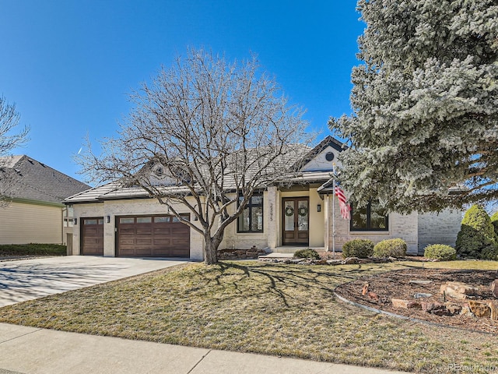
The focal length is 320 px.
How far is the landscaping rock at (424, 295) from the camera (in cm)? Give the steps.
Endpoints: (413, 295), (432, 295)
Real size ≈ 36.7 cm
Size in the image = 432 - 413 = 19 px
Distance = focal length × real size / size in the image = 320 × 36.7 / 19 = 618.1 cm
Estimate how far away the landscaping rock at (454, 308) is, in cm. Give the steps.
Endpoints: (445, 307), (462, 307)
Real size ≈ 27.3 cm
Size in the image = 462 - 445 = 17 px
Distance = focal length × real size / size in the image = 320 × 27.3 / 17 = 513.9 cm
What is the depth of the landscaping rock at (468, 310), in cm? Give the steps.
Endpoints: (460, 312), (474, 316)
Real size ≈ 23.5 cm
Size in the image = √((474 - 460)² + (316 - 312)²) = 15 px
Distance = focal length × real size / size in the image = 320 × 23.5 / 15 = 501.3 cm
